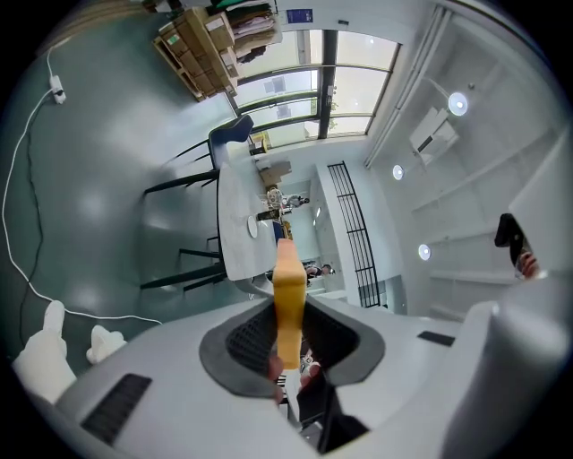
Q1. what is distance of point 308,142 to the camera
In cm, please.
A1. 388 cm

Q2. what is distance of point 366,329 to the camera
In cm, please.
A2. 5 cm

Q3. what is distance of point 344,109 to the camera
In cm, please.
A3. 280 cm

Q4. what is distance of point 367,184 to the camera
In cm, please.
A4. 447 cm

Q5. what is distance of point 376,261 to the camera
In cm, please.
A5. 413 cm

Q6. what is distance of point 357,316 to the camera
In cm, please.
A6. 6 cm

